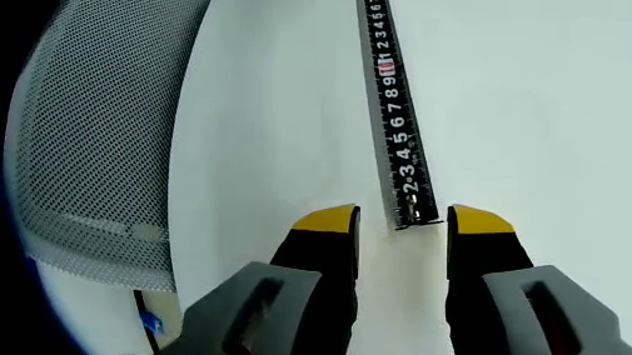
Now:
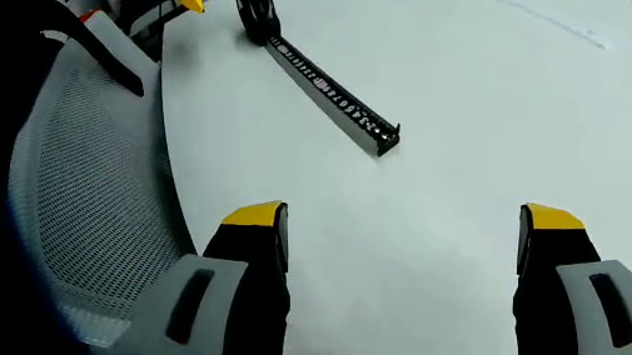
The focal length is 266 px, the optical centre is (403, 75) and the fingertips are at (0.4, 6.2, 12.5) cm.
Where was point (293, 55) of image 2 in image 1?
out of view
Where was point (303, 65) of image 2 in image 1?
[381, 18]
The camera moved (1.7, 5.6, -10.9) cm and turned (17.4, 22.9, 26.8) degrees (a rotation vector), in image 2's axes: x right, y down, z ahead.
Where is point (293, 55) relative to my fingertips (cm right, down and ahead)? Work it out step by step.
Same point in image 1: out of view, so can't triangulate
Depth by eye ≈ 30.5 cm
Right of the camera ≈ -13.5 cm
Down from the camera ≈ -2.4 cm
From the fingertips = (right, down, depth) - fingertips = (-13.5, -2.4, 30.5) - (0.4, 6.2, 12.5) = (-13.9, -8.6, 18.0) cm
Would closing now pinch that exact spot? no
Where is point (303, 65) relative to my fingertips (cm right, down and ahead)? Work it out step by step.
Same point in image 1: (381, 18)
Lens distortion: small
Corrected for the turn = (381, 18) rotated by (-17.4, -22.9, -26.8) degrees = (260, 141)
Parallax in y = 141 - 65 = 76 px
Pixels from centre = 141 - 75 = 66 px
Depth = (focal length * move down - pixels from centre * move ahead) / parallax = (266 * 5.6 - 66 * (-10.9)) / 76 = (1489.6 - (-719.4)) / 76 = 2209 / 76 = 29.1 cm
Right of the camera ≈ -11.6 cm
Down from the camera ≈ -1.1 cm
From the fingertips = (right, down, depth) - fingertips = (-11.6, -1.1, 29.1) - (0.4, 6.2, 12.5) = (-12.0, -7.3, 16.6) cm
Would closing now pinch that exact spot? no
